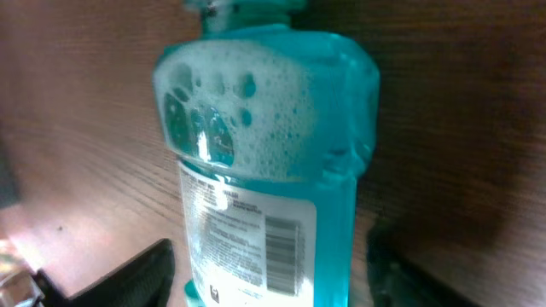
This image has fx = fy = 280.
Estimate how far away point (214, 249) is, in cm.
8.8
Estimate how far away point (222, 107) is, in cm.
7.1
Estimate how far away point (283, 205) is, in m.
0.072
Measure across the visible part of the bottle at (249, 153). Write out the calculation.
True size ≈ 5.7 cm
Edges: (176, 153), (371, 153)
Apparent size = 371 - 176 = 195 px
